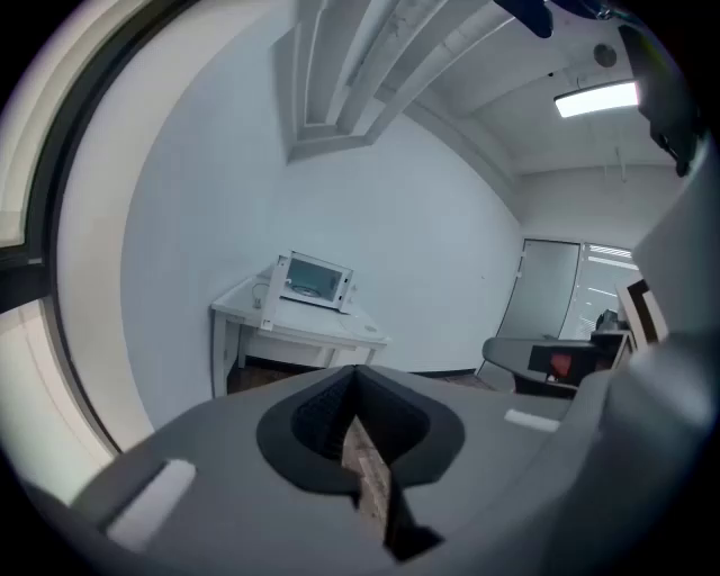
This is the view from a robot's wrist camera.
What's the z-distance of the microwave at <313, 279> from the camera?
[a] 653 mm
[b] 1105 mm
b
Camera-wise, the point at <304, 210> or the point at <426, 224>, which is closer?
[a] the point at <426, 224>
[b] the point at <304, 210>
b
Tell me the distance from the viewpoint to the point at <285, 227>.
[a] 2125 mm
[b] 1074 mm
b
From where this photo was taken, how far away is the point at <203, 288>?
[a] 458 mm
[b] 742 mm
a
